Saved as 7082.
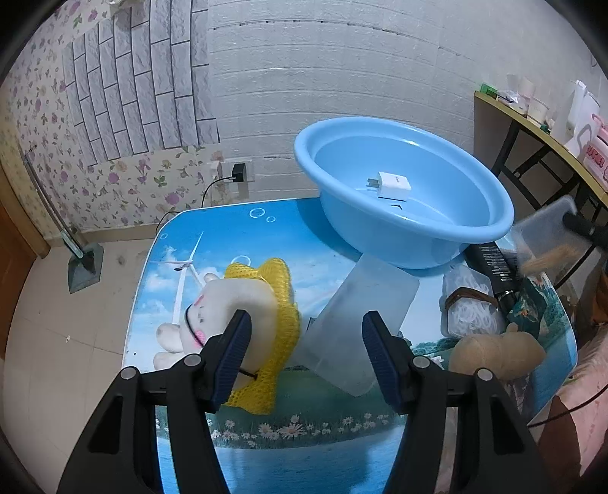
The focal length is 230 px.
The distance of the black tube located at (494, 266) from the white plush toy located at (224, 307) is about 0.284 m.
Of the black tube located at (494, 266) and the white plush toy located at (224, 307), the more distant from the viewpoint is the black tube.
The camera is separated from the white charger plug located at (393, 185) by 0.295 m.
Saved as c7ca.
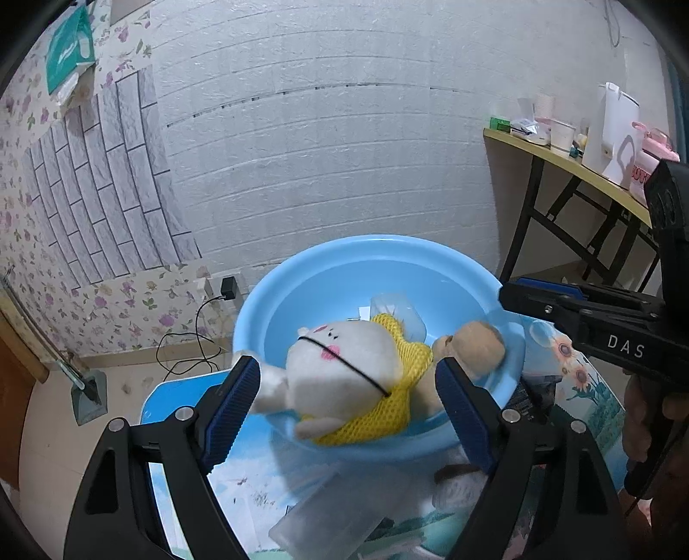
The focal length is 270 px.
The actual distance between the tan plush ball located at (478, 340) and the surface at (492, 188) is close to 0.799 m.
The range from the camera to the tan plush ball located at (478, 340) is 0.179 m.
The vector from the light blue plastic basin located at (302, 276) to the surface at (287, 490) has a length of 0.225 m.
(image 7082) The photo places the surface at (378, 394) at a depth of 0.152 m.
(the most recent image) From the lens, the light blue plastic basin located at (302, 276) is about 0.295 m away.
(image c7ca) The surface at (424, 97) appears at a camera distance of 0.539 m.
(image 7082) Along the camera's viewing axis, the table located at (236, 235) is 0.262 m out.
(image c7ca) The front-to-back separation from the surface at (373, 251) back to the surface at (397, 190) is 0.394 m.
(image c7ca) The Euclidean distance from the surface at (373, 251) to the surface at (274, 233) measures 0.476 m.
